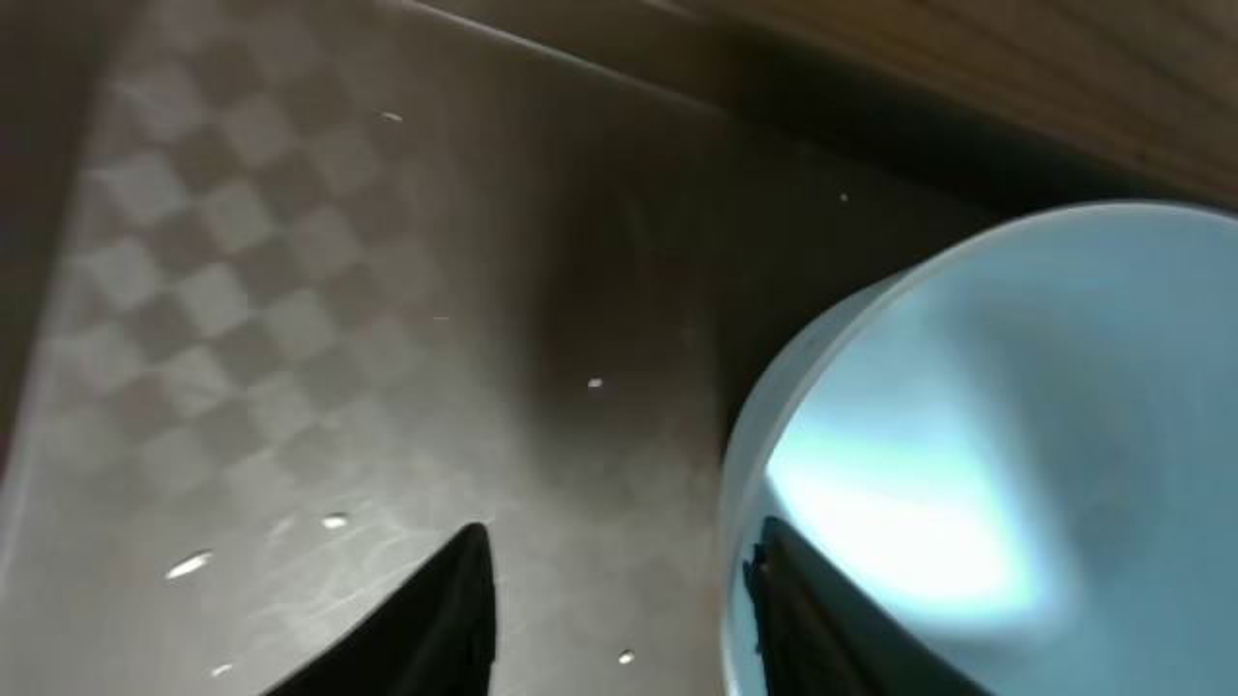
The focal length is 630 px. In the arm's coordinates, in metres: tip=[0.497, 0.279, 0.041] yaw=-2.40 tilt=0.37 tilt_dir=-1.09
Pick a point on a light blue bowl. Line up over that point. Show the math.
Light blue bowl: at (987, 435)
Going straight down, the gripper lands at: (594, 487)
Error right in the picture ≈ 0.084 m
Error up in the picture ≈ 0.012 m
Picture right, in the arm's axes = (cos(yaw), sin(yaw)) = (cos(-2.40), sin(-2.40)) = (-0.737, -0.675)
Picture up, in the arm's axes = (-sin(yaw), cos(yaw)) = (0.675, -0.737)
Move = error right · picture right + error up · picture up = 0.084 · (-0.737, -0.675) + 0.012 · (0.675, -0.737) = (-0.054, -0.066) m
Target = tip + move = (0.497, 0.279) + (-0.054, -0.066) = (0.443, 0.213) m
Length of the move = √((-0.054)² + (-0.066)²) = 0.085 m
Lined up before the move (within 0.02 m)? 0.085 ≥ 0.02, so no
